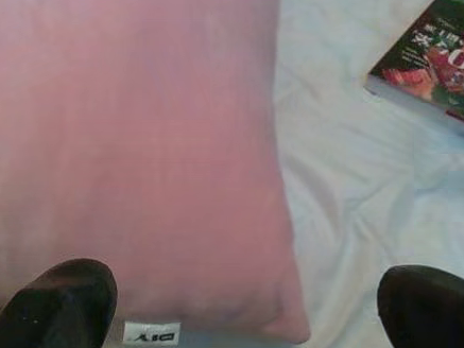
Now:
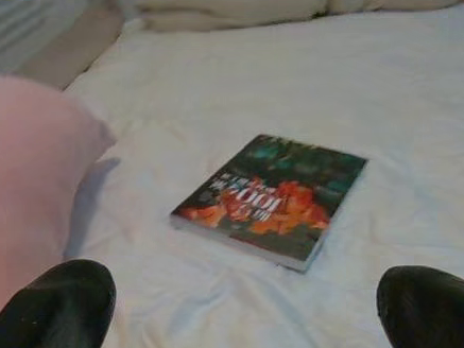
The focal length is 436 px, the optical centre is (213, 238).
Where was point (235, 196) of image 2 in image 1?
[446, 58]
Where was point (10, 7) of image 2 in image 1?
out of view
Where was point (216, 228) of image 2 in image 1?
[429, 100]
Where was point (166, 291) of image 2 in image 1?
[379, 173]
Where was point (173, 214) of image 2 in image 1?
[372, 75]
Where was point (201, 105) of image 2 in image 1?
out of view
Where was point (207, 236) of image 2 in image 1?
[417, 108]
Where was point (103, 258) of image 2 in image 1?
[294, 122]
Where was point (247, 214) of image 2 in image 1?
out of view
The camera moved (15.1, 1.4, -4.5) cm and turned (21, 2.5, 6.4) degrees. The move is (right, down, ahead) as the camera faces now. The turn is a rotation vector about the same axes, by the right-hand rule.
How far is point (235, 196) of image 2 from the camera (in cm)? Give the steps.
Match in image 1: (446, 58)
Lens distortion: small
With the camera's turn undone = (446, 58) rotated by (-21, -2.5, -6.4) degrees = (393, 208)
Parallax in x = 393 - 235 = 158 px
Pixels from centre = 393 - 213 = 180 px
Depth = (focal length · move right - pixels from centre · move ahead) / parallax = (436 · 15.1 - 180 · (-4.5)) / 158 = (6583.6 - (-810)) / 158 = 7393.6 / 158 = 46.8 cm
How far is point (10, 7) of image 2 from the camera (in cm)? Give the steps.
Match in image 1: out of view, so can't triangulate
Depth by eye ≈ 75.9 cm
